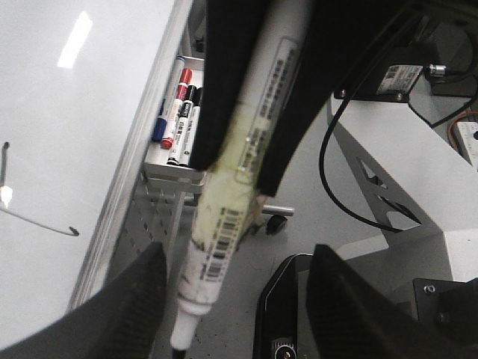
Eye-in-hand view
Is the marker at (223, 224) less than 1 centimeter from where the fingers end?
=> no
